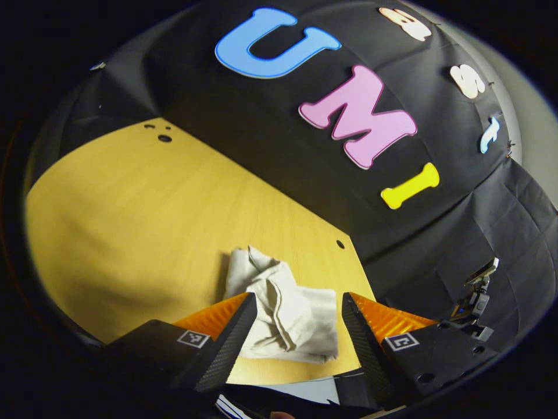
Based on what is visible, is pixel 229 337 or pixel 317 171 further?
pixel 317 171

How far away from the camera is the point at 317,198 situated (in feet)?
2.336

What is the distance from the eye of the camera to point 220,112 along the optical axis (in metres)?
0.476

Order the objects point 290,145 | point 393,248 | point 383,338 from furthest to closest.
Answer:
point 393,248, point 290,145, point 383,338

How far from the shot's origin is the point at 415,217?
72.6 cm

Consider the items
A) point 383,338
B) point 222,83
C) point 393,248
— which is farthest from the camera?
point 393,248

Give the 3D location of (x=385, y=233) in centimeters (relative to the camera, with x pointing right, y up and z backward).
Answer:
(54.9, -13.9, -84.3)

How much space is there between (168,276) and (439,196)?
3.215 feet

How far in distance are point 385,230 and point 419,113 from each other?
661 millimetres

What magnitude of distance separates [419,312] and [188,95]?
1423 millimetres

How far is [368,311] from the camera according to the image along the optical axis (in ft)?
0.314

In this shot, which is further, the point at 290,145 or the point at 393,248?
the point at 393,248

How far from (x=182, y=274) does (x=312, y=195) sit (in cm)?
56.0

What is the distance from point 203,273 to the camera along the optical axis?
29.1cm

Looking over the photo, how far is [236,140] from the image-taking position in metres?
0.557

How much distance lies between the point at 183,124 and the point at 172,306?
23.36 inches

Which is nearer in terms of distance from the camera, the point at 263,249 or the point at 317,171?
the point at 263,249

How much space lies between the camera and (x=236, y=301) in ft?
0.410

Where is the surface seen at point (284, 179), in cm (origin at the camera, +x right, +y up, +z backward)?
(1.9, 12.3, -66.3)

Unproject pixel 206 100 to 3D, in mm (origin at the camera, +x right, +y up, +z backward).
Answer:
(-233, 367, -443)

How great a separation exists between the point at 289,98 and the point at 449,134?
0.568m

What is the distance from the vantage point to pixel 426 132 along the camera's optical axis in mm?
423

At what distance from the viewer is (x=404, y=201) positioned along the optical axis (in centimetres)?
66.1
